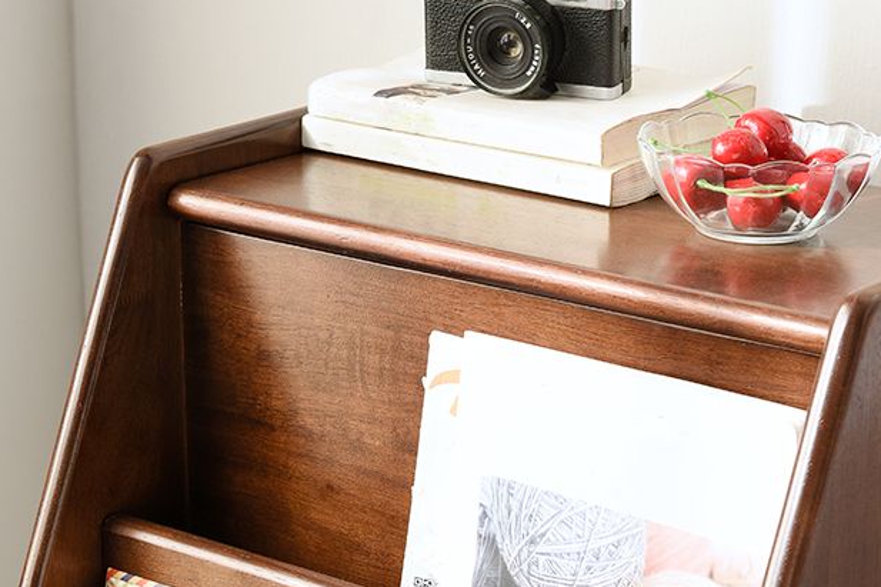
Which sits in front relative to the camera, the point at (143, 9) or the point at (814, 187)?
the point at (814, 187)
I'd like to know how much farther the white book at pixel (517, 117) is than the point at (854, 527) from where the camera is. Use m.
roughly 0.20 meters
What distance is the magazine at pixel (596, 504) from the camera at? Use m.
roughly 1.40 meters
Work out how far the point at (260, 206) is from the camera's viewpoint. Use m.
roughly 1.46 meters
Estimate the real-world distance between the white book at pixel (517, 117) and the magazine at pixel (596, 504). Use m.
roughly 0.24 meters
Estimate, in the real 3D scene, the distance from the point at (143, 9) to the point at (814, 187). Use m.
roughly 0.70 meters
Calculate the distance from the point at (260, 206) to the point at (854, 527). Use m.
roughly 0.39 meters
